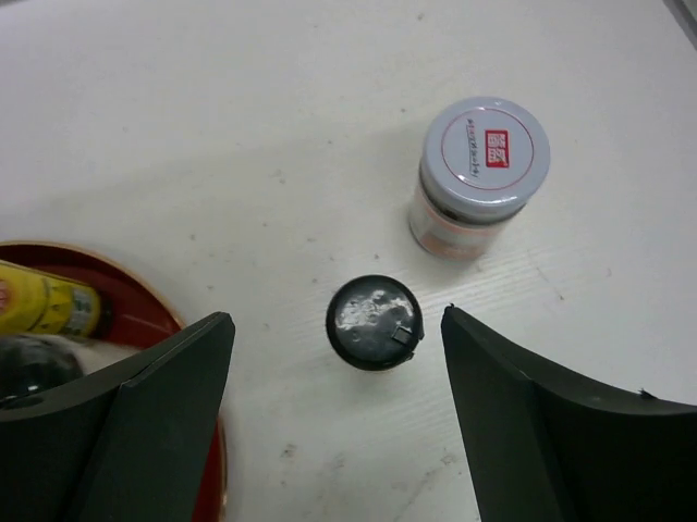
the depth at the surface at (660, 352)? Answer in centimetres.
about 26.9 cm
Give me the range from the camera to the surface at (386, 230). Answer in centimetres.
about 30.1 cm
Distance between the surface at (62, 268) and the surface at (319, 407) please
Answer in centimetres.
about 20.8 cm
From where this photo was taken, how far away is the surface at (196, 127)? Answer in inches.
about 13.1 in
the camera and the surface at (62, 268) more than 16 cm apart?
yes
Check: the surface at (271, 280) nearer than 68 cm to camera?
yes
